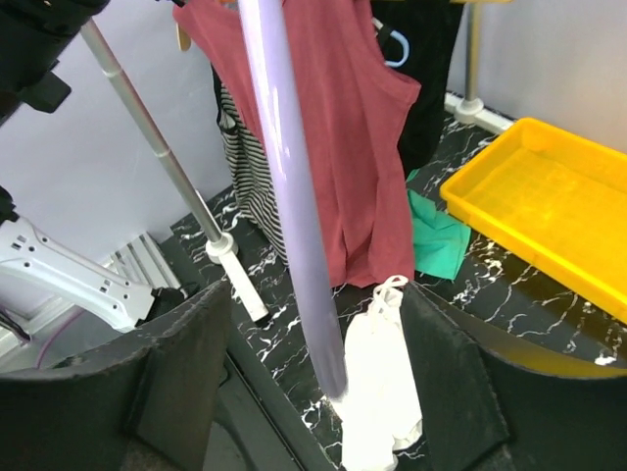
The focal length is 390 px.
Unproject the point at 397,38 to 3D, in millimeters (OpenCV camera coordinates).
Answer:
(86, -217, 412)

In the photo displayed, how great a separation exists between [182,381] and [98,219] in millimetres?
778

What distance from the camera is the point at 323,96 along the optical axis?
475 millimetres

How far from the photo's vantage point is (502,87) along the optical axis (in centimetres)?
78.3

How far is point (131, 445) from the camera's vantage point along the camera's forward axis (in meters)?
0.072

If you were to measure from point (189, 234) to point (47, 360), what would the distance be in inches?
13.55

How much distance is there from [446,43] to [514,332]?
41.2 cm

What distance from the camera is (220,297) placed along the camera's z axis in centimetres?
13.1

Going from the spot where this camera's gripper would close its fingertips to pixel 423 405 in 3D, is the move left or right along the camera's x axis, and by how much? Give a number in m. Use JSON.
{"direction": "right", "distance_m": 0.033}

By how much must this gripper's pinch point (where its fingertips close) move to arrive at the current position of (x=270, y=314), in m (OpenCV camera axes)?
(-0.077, 0.107, 0.504)

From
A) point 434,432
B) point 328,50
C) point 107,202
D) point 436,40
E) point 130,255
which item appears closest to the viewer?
point 434,432

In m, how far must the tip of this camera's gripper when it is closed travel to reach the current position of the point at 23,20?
0.180

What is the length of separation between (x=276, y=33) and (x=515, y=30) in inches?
29.96

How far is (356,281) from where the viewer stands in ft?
2.114

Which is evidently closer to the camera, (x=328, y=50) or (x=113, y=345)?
(x=113, y=345)

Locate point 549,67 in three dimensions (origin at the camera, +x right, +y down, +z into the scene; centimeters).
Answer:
(41.6, -30.9, 68.0)

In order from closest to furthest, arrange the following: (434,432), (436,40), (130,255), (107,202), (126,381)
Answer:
(126,381) < (434,432) < (436,40) < (107,202) < (130,255)

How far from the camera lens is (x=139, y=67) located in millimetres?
648

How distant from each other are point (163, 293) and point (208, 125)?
0.379m

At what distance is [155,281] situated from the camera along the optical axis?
74.9 cm

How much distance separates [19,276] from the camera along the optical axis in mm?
445

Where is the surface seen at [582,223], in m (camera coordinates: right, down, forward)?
(0.436, -0.027, 0.624)

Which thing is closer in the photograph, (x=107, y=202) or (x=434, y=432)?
(x=434, y=432)

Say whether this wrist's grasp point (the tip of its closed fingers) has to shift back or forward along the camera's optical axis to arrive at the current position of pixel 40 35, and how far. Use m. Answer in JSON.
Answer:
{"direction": "forward", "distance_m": 0.032}

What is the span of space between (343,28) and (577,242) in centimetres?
49.2

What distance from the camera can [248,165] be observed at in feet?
2.359

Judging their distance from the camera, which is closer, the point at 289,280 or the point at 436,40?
the point at 436,40
